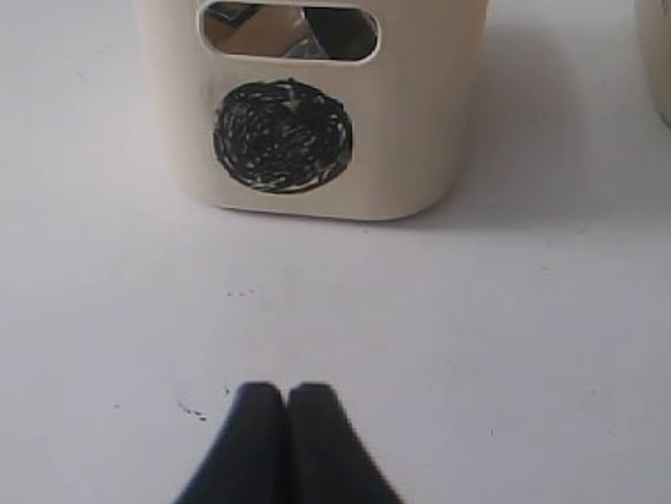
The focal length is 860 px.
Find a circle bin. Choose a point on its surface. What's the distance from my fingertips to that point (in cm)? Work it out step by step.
Where the fingertips would meet: pixel (285, 446), depth ≈ 12.0 cm
Circle bin: pixel (273, 134), depth ≈ 40.4 cm
Ahead = object depth − fingertip depth = 40.4 − 12.0 = 28.4 cm
Right of the fingertips ≈ -0.1 cm
Down from the fingertips ≈ -6.9 cm
Straight-line distance = √(ahead² + right² + down²) = √(28.4² + (-0.1)² + (-6.9)²) = 29.2 cm
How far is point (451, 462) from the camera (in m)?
0.314
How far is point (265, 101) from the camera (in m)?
0.394
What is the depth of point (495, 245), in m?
0.422
